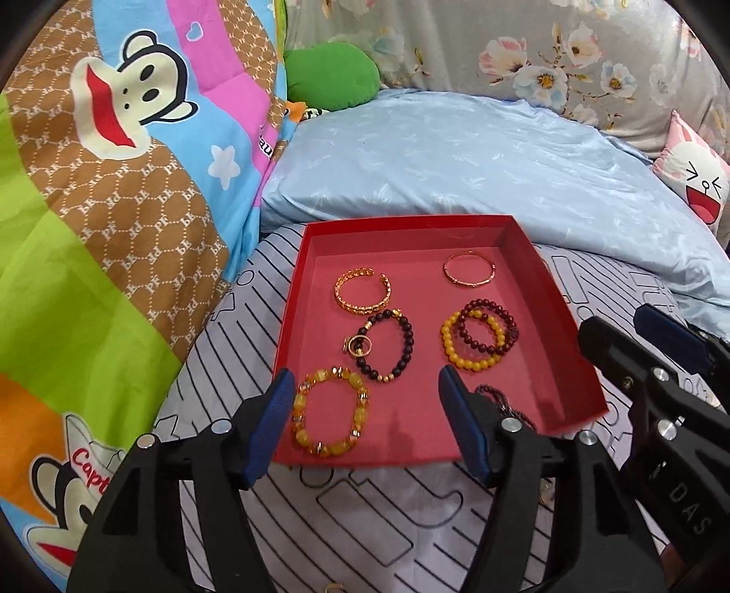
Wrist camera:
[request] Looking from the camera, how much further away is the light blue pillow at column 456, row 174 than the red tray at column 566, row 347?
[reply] 191 millimetres
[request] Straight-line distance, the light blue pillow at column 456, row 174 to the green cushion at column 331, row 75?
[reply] 614 millimetres
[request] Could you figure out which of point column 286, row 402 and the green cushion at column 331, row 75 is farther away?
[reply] the green cushion at column 331, row 75
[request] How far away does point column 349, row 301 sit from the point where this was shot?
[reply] 283 millimetres
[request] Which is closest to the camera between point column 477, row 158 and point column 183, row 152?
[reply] point column 183, row 152
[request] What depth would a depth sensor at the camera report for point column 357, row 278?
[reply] 303 millimetres
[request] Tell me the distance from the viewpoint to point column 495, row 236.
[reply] 308 millimetres
